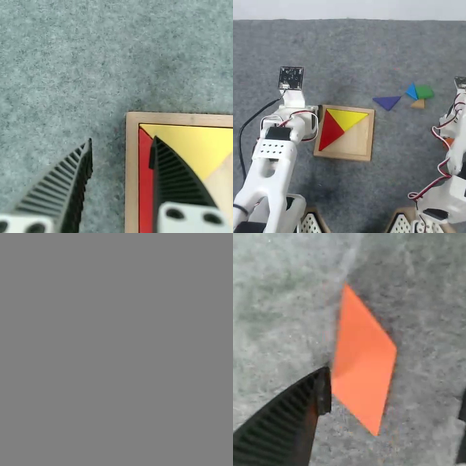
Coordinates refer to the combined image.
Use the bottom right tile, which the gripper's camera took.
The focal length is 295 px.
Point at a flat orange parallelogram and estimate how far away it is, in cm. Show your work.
Position in the image: (363, 367)
Edges: (335, 356), (393, 364)
Apparent size = √((393 - 335)² + (364 - 356)²) = 59 px
Physical size ≈ 2.7 cm
Depth = focal length × physical size / apparent size = 295 × 2.7 / 59 = 13.5 cm
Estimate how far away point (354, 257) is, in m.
0.121
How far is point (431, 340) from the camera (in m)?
0.135
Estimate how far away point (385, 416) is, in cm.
15.1
